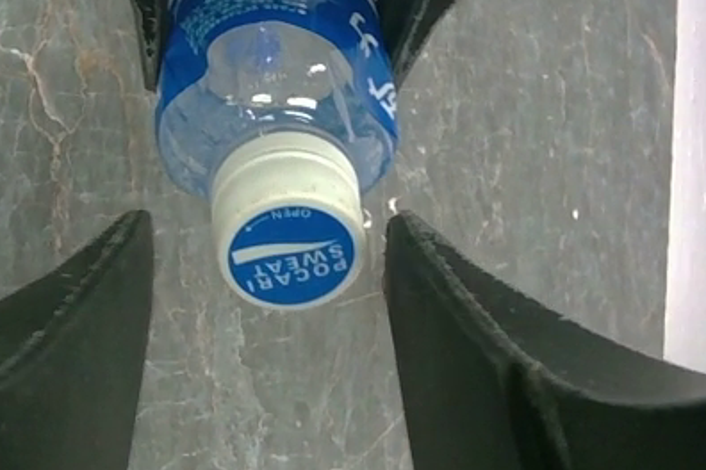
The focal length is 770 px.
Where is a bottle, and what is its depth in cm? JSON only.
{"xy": [277, 82], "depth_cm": 17.2}
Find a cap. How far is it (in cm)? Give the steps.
Pixel: (287, 210)
Endpoints: (280, 132), (295, 309)
Size in pixels = √((295 - 280)² + (309 - 132)²) = 178 px
Actual size ≈ 3.6 cm
Depth = focal length × actual size / size in pixels = 770 × 3.6 / 178 = 15.6 cm
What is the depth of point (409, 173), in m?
0.49
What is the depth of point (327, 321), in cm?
44.1
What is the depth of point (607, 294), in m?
0.62
